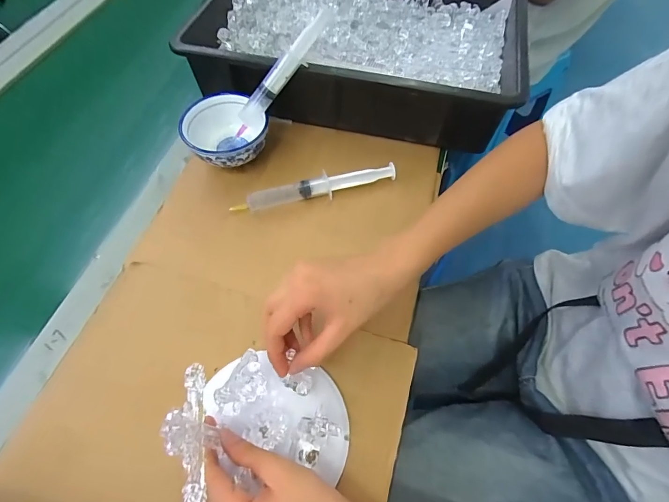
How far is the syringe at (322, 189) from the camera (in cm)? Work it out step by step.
Endpoints: (230, 208), (394, 179)
Real span ≈ 19.0 cm
Span in pixels = √((394 - 230)² + (208 - 179)²) = 167 px
Focal length ≈ 370 px
Distance from the camera = focal length · real span / span in pixels = 370 · 19.0 / 167 = 42.1 cm
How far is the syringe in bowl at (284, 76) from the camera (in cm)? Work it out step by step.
Endpoints: (328, 9), (235, 136)
Real span ≈ 17.3 cm
Span in pixels = √((328 - 235)² + (136 - 9)²) = 157 px
Distance from the camera = focal length · real span / span in pixels = 370 · 17.3 / 157 = 40.8 cm
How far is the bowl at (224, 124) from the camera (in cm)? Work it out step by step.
Endpoints: (178, 130), (268, 130)
Real span ≈ 10.7 cm
Span in pixels = 268 - 178 = 90 px
Distance from the camera = focal length · real span / span in pixels = 370 · 10.7 / 90 = 44.0 cm
